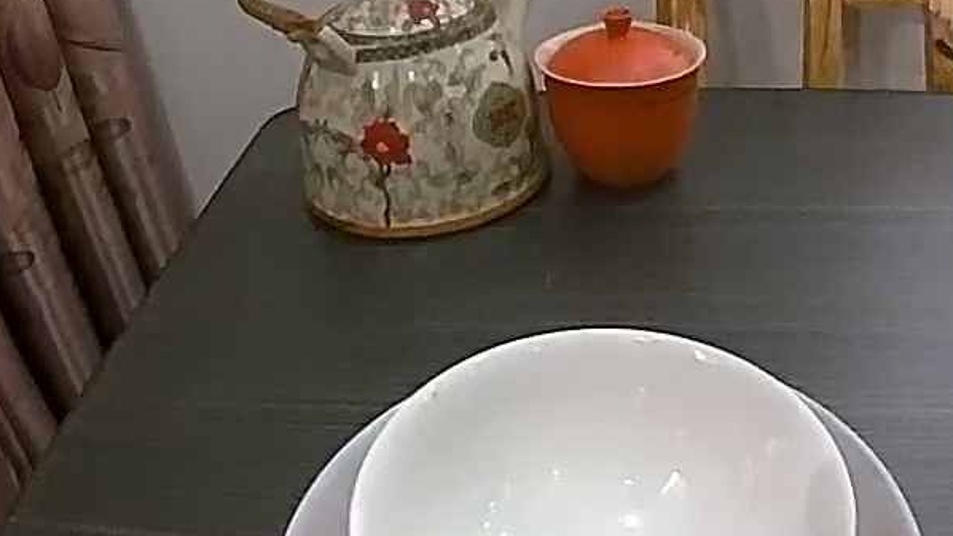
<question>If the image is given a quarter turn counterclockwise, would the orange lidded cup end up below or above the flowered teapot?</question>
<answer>Above.</answer>
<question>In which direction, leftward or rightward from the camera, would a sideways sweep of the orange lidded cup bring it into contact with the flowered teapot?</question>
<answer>Leftward.</answer>
